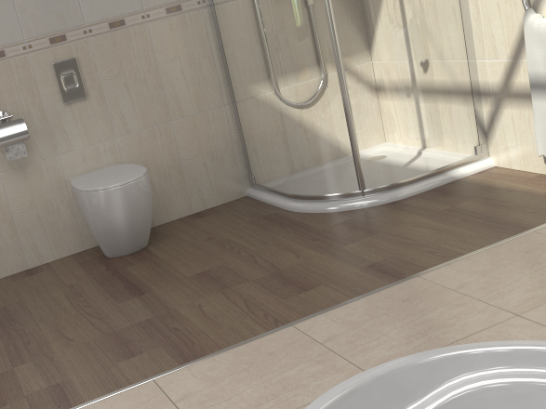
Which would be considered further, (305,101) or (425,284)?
(305,101)

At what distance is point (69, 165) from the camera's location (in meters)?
4.03

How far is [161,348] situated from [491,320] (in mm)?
1067

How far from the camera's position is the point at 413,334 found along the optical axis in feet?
8.20

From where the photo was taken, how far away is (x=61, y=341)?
9.86 ft

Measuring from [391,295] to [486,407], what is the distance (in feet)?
2.00

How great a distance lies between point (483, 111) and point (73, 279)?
80.7 inches

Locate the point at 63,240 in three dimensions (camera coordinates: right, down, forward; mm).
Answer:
(-1052, 179, 4074)

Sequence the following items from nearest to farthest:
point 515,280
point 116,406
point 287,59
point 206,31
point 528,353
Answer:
point 528,353, point 116,406, point 515,280, point 287,59, point 206,31

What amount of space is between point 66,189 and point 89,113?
390 millimetres

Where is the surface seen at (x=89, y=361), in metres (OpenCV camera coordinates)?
(-0.63, 0.54, 2.78)

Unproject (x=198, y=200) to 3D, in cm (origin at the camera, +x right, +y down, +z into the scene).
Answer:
(-39, -2, 436)

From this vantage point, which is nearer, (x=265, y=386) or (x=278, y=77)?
(x=265, y=386)

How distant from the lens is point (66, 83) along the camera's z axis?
3.95m

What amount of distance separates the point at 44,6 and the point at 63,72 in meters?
0.32

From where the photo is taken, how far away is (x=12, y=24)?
381 centimetres

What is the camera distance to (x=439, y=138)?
12.8 ft

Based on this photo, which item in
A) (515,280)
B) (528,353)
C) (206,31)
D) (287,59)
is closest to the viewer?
(528,353)

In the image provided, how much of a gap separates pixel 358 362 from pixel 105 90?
2227 mm

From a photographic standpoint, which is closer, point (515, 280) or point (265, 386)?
point (265, 386)

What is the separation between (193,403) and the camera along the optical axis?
2.34m

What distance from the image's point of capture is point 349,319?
2692mm

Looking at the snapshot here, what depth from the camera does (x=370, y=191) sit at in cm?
384
